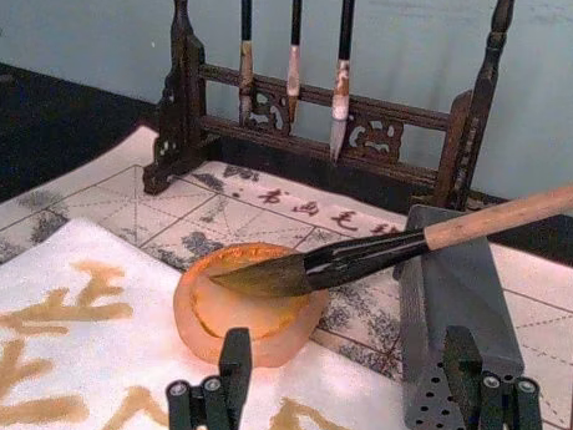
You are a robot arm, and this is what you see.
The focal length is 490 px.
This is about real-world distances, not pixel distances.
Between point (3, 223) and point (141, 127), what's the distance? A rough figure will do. 20 centimeters
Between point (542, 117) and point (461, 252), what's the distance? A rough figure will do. 22 centimeters
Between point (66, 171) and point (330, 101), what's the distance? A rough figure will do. 27 centimeters
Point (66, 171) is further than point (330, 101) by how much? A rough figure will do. 11 centimeters
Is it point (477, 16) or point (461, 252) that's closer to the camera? Point (461, 252)
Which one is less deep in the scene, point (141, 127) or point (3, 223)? Point (3, 223)
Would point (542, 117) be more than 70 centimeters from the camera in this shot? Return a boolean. False
